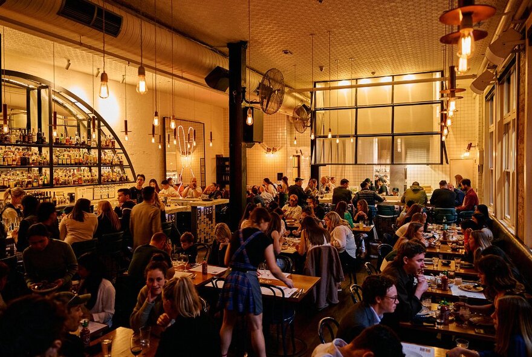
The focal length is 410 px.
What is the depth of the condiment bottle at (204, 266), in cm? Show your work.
Endpoints: (204, 259), (204, 274)
True size ≈ 17.6 cm
Size in pixels = 274 - 259 = 15 px
Depth = focal length · true size / size in pixels = 410 · 17.6 / 15 = 481.1 cm
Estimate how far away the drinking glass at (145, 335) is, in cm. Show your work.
Endpoints: (145, 326), (144, 347)
True size ≈ 14.9 cm
Size in pixels = √((145 - 144)² + (347 - 326)²) = 21 px
Depth = focal length · true size / size in pixels = 410 · 14.9 / 21 = 290.9 cm
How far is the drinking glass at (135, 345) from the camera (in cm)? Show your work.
Endpoints: (132, 334), (137, 355)
True size ≈ 14.9 cm
Size in pixels = √((137 - 132)² + (355 - 334)²) = 22 px
Depth = focal length · true size / size in pixels = 410 · 14.9 / 22 = 277.7 cm
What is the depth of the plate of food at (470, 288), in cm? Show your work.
Endpoints: (458, 286), (483, 289)
True size ≈ 26.0 cm
Size in pixels = √((483 - 458)² + (289 - 286)²) = 25 px
Depth = focal length · true size / size in pixels = 410 · 26.0 / 25 = 426.4 cm
